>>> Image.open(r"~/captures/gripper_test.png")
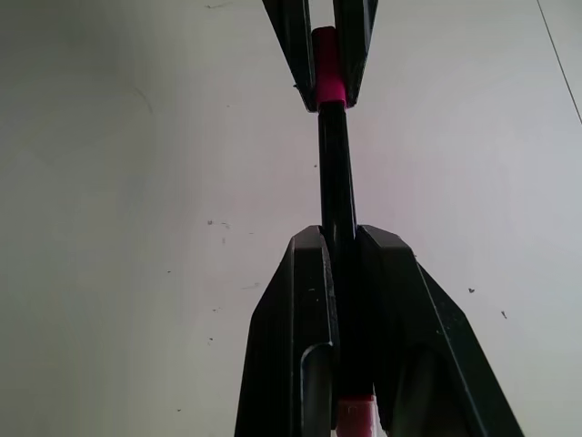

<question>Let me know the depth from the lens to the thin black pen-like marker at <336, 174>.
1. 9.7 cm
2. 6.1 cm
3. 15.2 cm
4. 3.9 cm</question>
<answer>1.</answer>
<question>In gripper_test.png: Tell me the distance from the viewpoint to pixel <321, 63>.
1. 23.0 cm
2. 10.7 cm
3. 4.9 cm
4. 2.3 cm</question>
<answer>2.</answer>
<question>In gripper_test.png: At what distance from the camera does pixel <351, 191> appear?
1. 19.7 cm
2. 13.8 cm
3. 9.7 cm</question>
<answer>3.</answer>
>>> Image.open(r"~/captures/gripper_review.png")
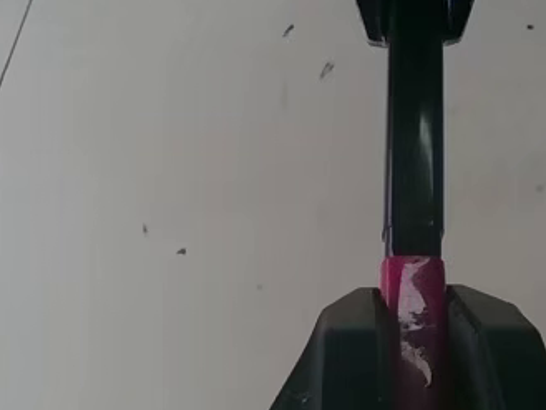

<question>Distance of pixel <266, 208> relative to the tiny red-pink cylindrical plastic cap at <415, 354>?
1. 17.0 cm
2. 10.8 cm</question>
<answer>2.</answer>
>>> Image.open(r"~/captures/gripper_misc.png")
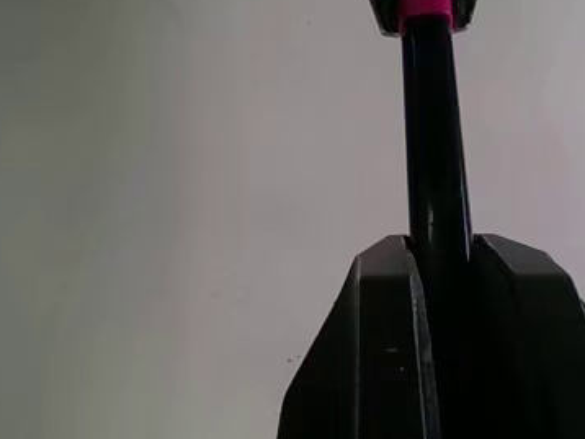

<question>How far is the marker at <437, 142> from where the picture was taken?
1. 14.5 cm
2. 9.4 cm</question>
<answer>2.</answer>
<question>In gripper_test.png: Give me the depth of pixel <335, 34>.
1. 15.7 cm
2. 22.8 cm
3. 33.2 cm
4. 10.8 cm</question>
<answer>4.</answer>
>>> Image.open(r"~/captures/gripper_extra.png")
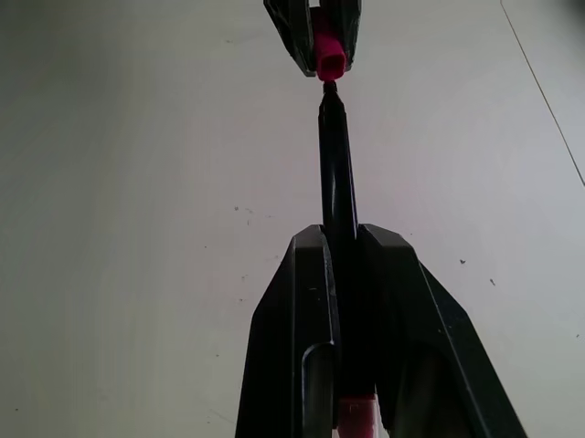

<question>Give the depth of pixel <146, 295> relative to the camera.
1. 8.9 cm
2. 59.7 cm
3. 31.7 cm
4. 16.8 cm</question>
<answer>4.</answer>
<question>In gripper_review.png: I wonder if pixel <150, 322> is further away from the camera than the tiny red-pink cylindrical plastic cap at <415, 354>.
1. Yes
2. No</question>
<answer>1.</answer>
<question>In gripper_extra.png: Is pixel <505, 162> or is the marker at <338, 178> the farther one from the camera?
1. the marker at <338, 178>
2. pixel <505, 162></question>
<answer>2.</answer>
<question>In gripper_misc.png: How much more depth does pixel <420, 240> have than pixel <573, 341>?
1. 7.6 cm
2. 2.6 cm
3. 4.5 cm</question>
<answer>2.</answer>
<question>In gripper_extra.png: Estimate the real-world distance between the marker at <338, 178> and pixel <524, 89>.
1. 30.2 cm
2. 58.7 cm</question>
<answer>1.</answer>
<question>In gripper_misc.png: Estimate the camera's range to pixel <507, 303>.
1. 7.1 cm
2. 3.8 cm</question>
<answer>1.</answer>
